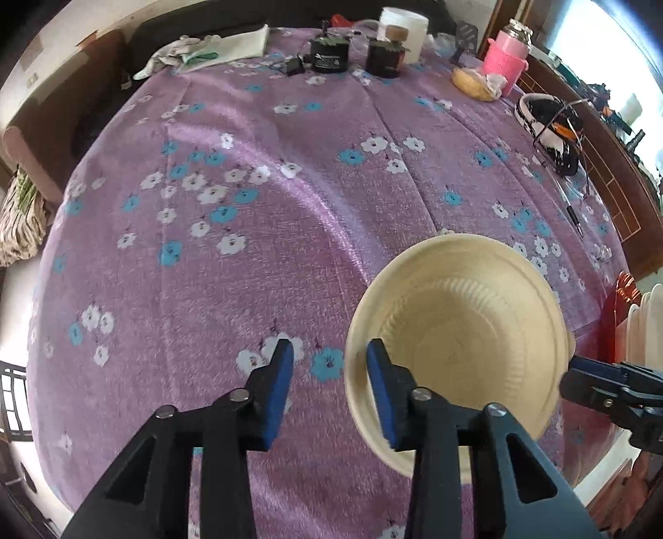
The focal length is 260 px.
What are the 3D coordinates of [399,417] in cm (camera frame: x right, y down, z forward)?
(2.1, 4.3, 6.9)

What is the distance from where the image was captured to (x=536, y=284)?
0.12 metres

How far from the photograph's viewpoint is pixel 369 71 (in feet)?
0.96

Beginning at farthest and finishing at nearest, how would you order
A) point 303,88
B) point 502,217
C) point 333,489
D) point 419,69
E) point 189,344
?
point 419,69 > point 303,88 > point 502,217 > point 189,344 > point 333,489

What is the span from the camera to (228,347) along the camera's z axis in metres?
0.16

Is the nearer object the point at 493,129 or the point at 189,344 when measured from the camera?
the point at 189,344

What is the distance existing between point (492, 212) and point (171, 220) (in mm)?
304

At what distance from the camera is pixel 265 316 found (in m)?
0.17

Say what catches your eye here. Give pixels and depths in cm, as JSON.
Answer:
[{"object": "purple floral counter", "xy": [257, 232], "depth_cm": 18.8}, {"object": "cream bowl", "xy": [458, 343], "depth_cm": 14.8}]

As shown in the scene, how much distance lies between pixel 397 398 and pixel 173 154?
0.30 meters

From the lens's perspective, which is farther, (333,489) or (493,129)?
(493,129)

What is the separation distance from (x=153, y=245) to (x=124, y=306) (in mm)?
58

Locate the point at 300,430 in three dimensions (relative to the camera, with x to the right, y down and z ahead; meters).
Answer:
(-0.019, 0.096, 0.140)

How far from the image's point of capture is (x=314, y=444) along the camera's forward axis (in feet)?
0.45

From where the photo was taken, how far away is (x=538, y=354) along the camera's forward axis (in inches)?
4.68

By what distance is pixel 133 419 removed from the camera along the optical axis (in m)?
0.13

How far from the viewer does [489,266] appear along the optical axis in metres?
0.14

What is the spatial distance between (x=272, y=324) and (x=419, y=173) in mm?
190
